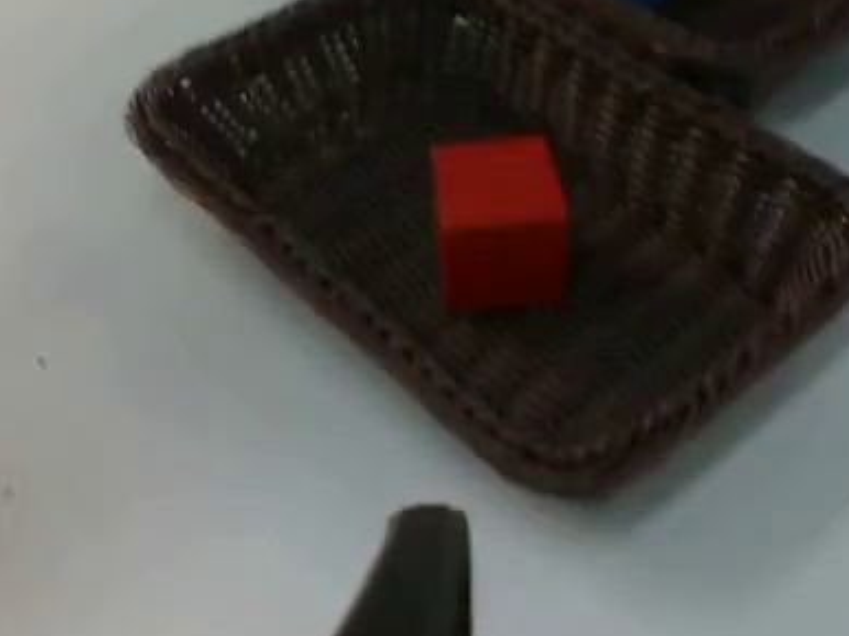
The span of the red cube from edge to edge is 4.9 cm.
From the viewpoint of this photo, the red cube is 51.8 cm away.
